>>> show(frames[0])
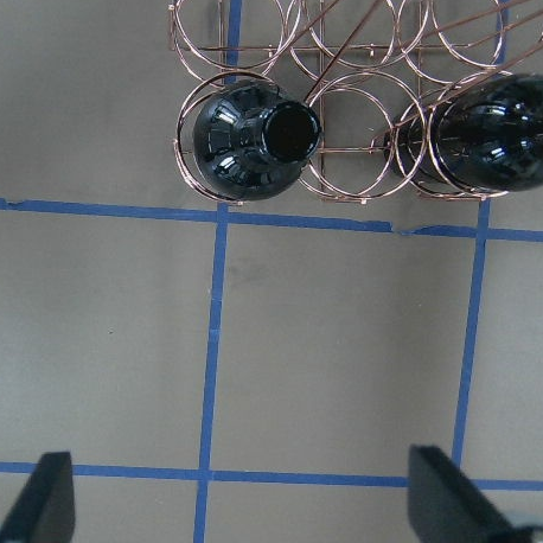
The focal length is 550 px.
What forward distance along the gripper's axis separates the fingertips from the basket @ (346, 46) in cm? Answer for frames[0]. 32.8
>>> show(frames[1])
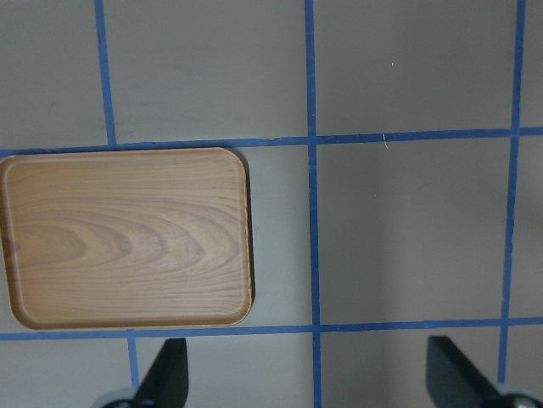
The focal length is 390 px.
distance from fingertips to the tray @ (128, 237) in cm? 38.8
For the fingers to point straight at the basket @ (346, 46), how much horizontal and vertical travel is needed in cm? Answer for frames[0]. 11.6 to the right, then 21.0 up
